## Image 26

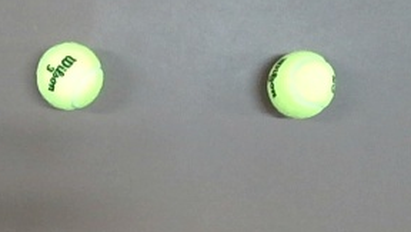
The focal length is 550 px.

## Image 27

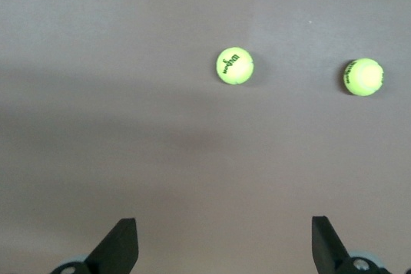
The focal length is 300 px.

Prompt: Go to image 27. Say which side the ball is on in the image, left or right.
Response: right

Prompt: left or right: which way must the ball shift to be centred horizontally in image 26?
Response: right

